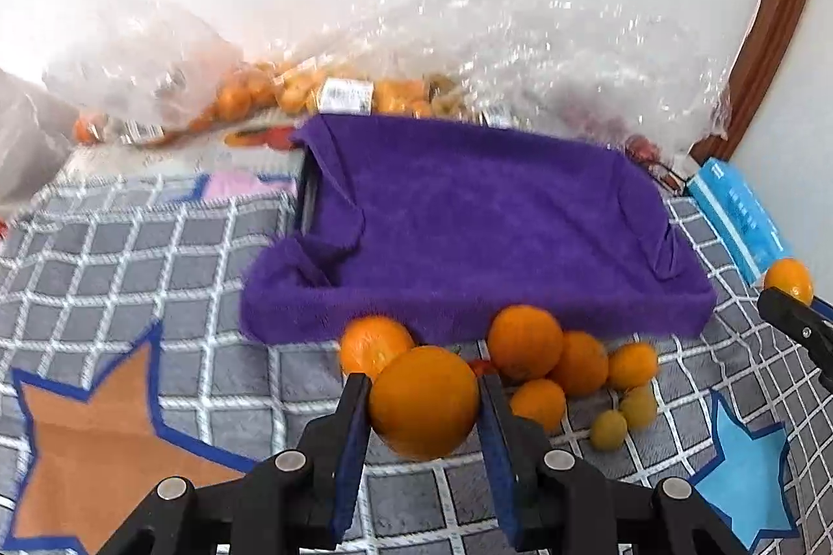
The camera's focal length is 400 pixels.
### Let's figure out how wide the orange at (423, 402) is. (in centimetres)
3.1

